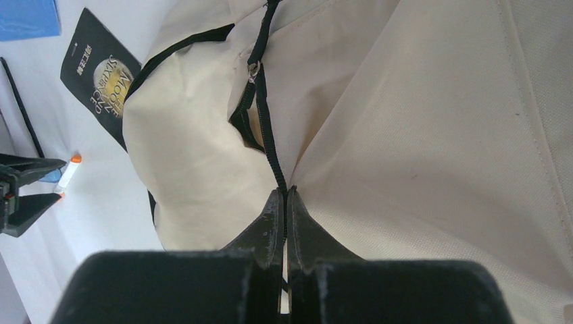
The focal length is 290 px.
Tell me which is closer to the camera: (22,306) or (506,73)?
(506,73)

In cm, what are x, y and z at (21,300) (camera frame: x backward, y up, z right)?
(-68.5, -32.9, -63.4)

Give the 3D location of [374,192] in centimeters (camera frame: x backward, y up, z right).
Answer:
(-24.5, -2.6, 7.2)

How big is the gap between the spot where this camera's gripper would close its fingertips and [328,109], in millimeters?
118

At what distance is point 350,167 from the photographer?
0.247 m

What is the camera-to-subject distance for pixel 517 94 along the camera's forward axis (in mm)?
204

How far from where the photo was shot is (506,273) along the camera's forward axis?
0.219 metres

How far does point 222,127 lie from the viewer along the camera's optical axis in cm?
27.2

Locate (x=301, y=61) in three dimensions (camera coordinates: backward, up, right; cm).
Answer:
(-24.6, 8.5, 1.1)

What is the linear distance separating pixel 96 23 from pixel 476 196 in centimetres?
45.3

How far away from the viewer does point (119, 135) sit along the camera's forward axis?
1.253 feet

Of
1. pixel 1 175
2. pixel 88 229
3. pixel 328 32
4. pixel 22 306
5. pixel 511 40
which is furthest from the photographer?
pixel 22 306

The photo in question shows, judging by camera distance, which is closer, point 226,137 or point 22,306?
point 226,137

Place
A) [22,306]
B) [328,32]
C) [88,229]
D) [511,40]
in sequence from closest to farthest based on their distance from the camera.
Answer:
[511,40] < [328,32] < [88,229] < [22,306]

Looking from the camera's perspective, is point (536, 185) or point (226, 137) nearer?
point (536, 185)

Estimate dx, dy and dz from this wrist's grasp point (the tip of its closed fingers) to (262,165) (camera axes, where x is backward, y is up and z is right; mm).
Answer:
(-125, 14, -23)

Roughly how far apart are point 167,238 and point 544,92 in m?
0.350

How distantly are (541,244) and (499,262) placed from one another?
0.101ft

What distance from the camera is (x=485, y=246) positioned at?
22.4cm

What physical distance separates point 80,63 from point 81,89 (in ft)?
0.111

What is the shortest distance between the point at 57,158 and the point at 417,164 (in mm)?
525

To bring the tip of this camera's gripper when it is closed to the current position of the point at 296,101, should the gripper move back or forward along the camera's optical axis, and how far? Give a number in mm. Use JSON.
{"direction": "forward", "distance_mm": 95}

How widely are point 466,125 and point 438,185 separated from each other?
5.0 cm

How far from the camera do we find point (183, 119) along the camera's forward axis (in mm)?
276

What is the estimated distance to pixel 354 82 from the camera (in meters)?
0.231

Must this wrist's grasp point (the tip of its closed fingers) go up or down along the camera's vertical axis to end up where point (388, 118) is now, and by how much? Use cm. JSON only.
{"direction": "up", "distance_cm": 5.2}

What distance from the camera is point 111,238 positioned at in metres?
0.448
